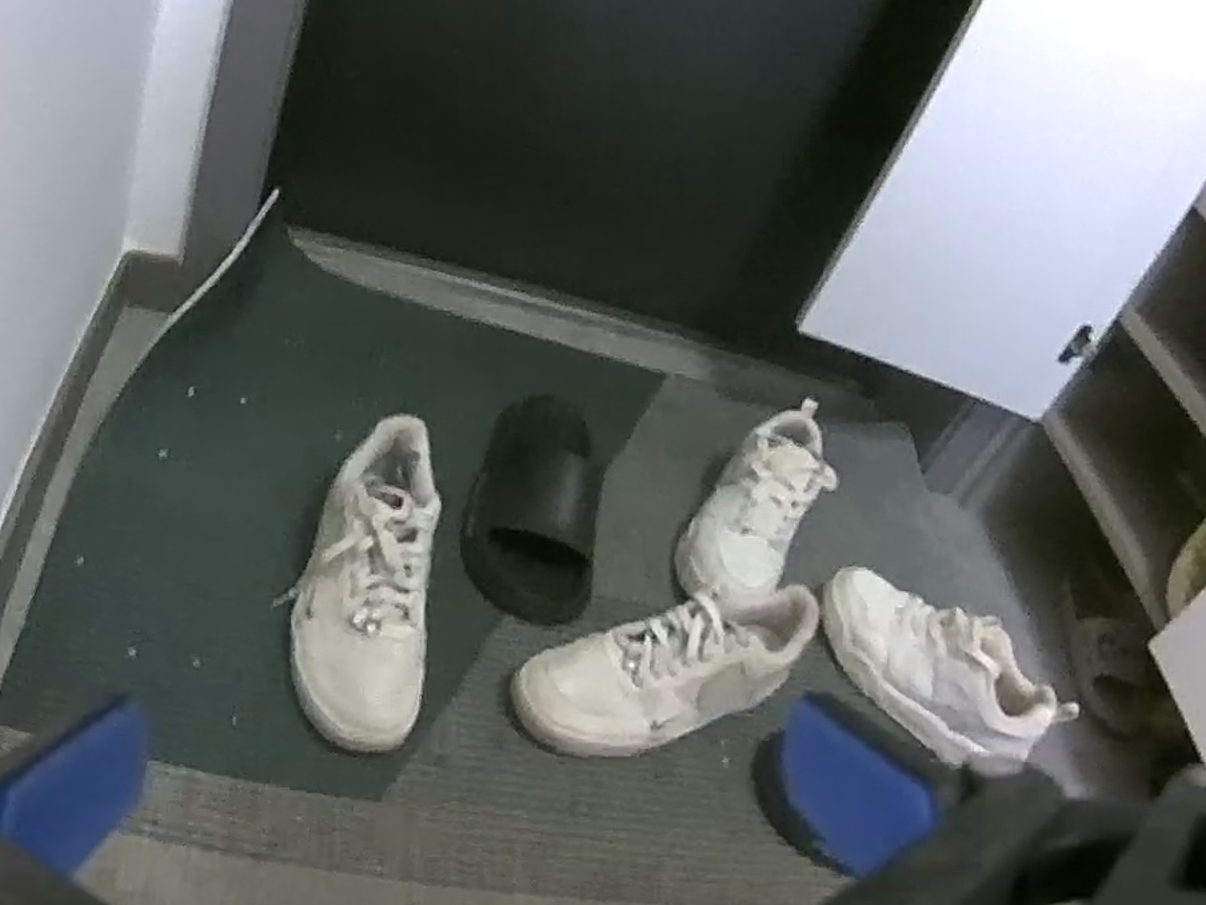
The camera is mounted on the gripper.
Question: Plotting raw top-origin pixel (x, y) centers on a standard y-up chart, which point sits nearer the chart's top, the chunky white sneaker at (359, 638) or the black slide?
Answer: The chunky white sneaker.

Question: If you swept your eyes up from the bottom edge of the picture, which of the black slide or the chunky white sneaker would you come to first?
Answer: The chunky white sneaker.

